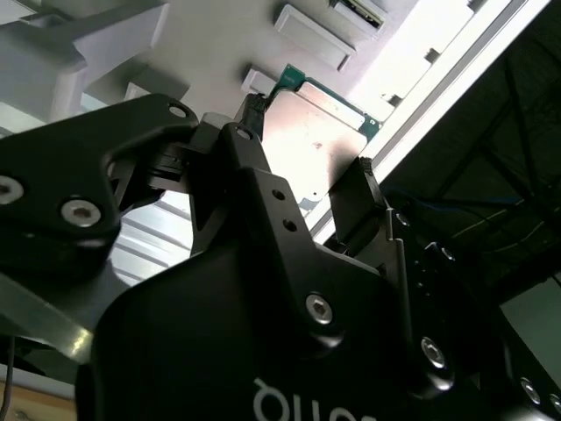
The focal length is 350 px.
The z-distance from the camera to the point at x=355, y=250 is 13.3 cm.
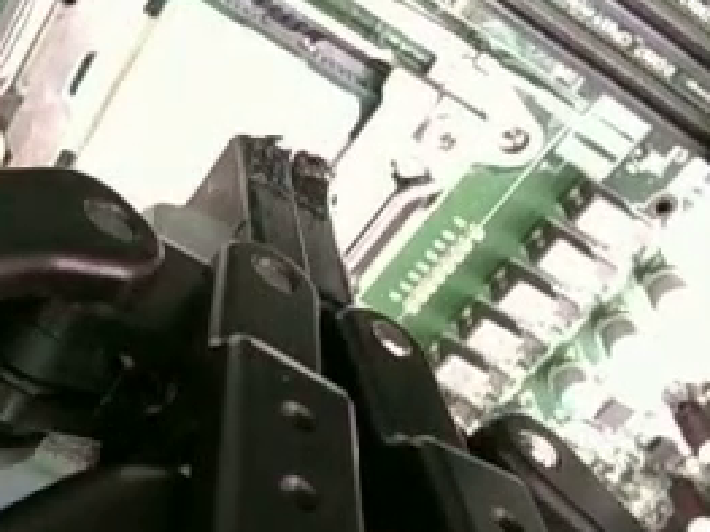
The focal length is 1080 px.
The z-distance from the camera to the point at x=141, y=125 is 19.1 cm.
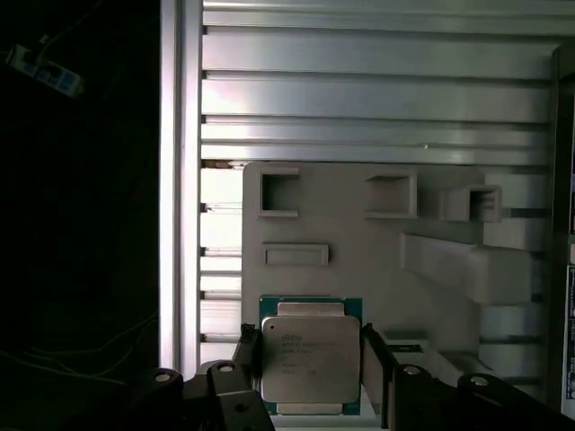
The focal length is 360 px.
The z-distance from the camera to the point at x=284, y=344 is 15.0 cm.
